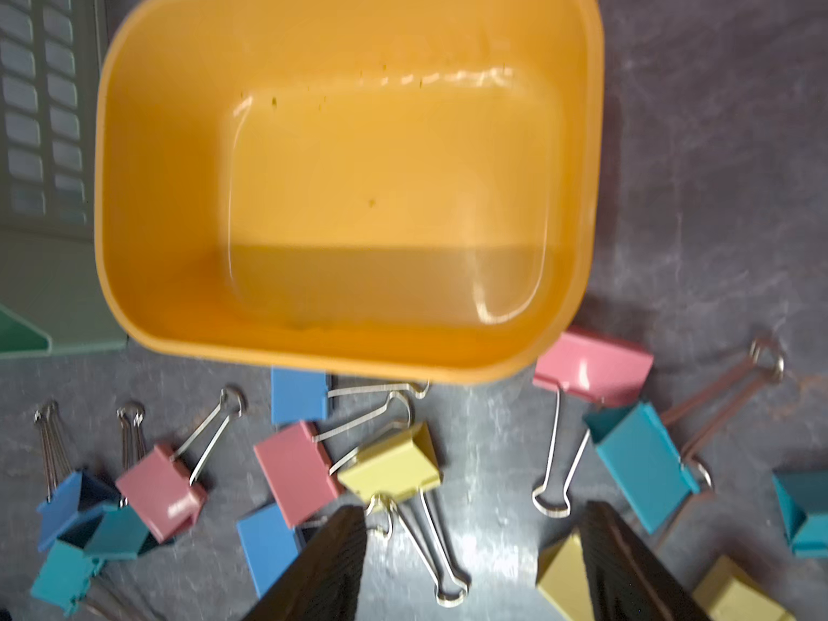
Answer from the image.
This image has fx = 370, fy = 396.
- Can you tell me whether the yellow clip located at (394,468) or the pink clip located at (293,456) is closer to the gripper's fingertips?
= yellow clip
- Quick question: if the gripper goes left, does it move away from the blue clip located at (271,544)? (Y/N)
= N
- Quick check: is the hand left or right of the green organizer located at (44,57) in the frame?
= right
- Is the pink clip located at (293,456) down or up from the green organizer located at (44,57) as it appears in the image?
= down
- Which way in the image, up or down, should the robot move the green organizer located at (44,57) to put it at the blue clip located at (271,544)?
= down
